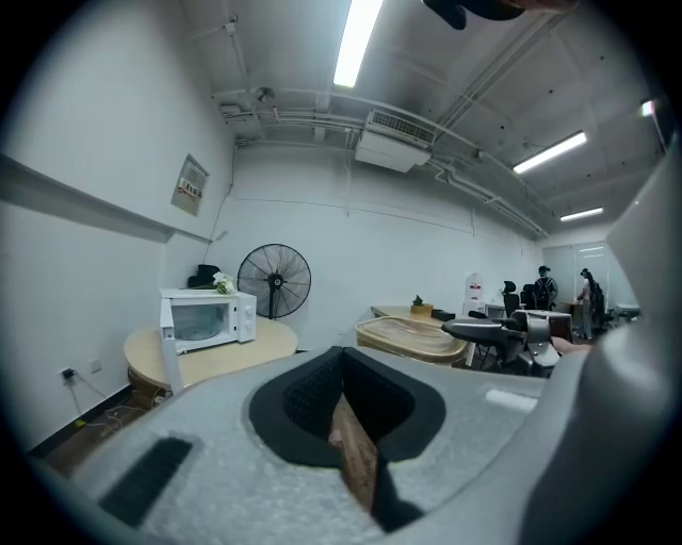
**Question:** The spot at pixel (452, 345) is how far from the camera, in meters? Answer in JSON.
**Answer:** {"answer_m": 0.182}

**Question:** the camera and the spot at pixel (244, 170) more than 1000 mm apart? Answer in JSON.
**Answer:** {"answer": true}

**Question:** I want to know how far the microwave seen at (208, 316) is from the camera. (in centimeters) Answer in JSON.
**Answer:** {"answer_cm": 79.9}

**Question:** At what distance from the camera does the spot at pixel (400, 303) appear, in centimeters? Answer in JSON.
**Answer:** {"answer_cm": 235.9}

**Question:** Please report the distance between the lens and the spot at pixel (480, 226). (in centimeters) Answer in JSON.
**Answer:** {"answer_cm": 268.5}

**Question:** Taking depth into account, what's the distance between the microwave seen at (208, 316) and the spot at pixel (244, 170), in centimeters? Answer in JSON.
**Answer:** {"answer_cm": 218.9}

